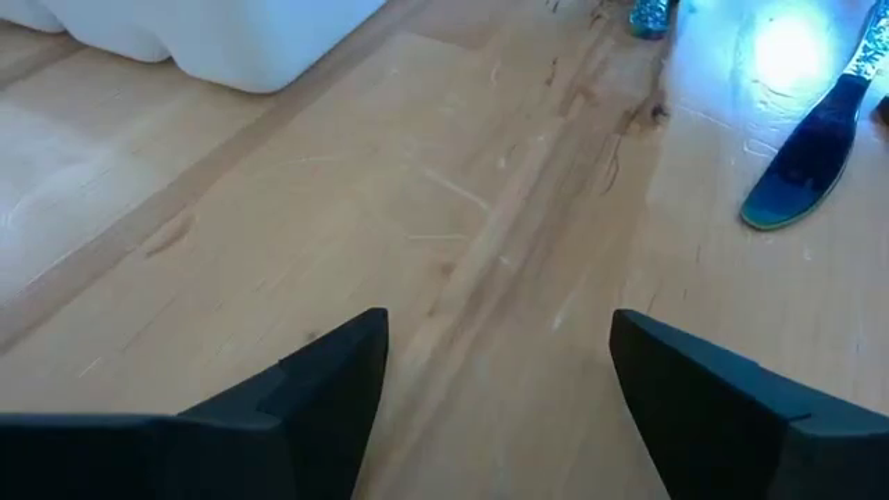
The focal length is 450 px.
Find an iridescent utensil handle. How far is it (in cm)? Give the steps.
Position in the image: (649, 29)
Edge pixels: (629, 19), (668, 19)
Size in pixels = 668 - 629 = 39 px
Physical size ≈ 1.9 cm
Depth = focal length * physical size / size in pixels = 450 * 1.9 / 39 = 21.9 cm
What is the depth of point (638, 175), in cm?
15.8
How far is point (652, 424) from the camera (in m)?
0.080
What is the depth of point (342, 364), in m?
0.076
